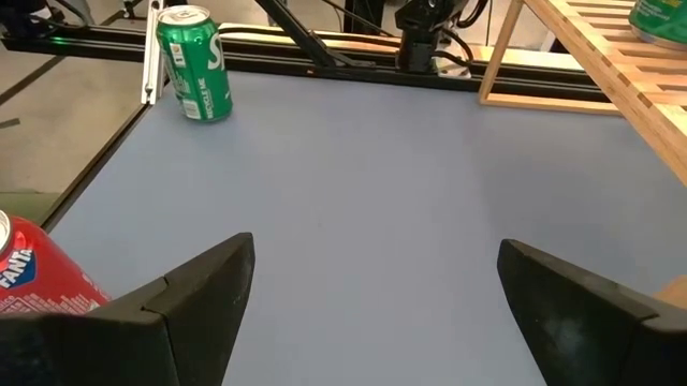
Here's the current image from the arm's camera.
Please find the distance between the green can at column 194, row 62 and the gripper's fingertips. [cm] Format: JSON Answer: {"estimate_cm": 36.4}
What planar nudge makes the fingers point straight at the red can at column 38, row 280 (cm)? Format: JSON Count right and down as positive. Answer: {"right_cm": -17.5, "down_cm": 5.1}
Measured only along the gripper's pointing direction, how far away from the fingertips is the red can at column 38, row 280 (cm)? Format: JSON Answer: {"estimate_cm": 5.9}
